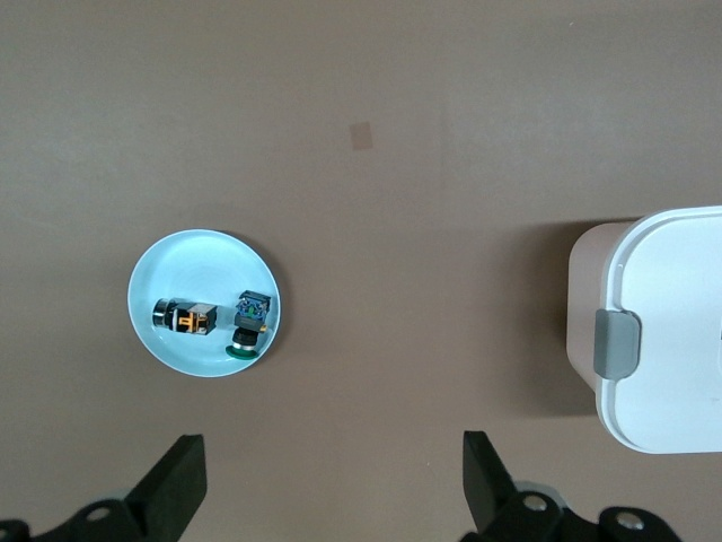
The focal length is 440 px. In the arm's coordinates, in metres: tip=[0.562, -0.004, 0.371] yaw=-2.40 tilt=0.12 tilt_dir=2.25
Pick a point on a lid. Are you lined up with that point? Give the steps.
Lid: at (658, 338)
Going straight down, the gripper lands at: (358, 262)
Error right in the image ≈ 0.274 m
Error up in the image ≈ -0.046 m
Image right, in the arm's axes = (cos(yaw), sin(yaw)) = (cos(-2.40), sin(-2.40)) = (-0.737, -0.675)
Image up, in the arm's axes = (-sin(yaw), cos(yaw)) = (0.675, -0.737)
Move = error right * image right + error up * image up = 0.274 * (-0.737, -0.675) + (-0.046) * (0.675, -0.737) = (-0.233, -0.151) m
New position = tip + move = (0.562, -0.004) + (-0.233, -0.151) = (0.329, -0.155) m
Length of the move = sqrt((-0.233)^2 + (-0.151)^2) = 0.278 m
Lined up (within 0.02 m)? 0.278 >= 0.02, so no
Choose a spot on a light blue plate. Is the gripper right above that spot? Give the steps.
Light blue plate: at (204, 265)
Going straight down, the gripper lands at: (358, 262)
Error right in the image ≈ -0.189 m
Error up in the image ≈ 0.000 m
Image right, in the arm's axes = (cos(yaw), sin(yaw)) = (cos(-2.40), sin(-2.40)) = (-0.737, -0.675)
Image up, in the arm's axes = (-sin(yaw), cos(yaw)) = (0.675, -0.737)
Move = error right * image right + error up * image up = -0.189 * (-0.737, -0.675) + 0.000 * (0.675, -0.737) = (0.139, 0.128) m
New position = tip + move = (0.562, -0.004) + (0.139, 0.128) = (0.701, 0.124) m
Length of the move = sqrt(0.139^2 + 0.128^2) = 0.189 m
Lined up (within 0.02 m)? 0.189 >= 0.02, so no
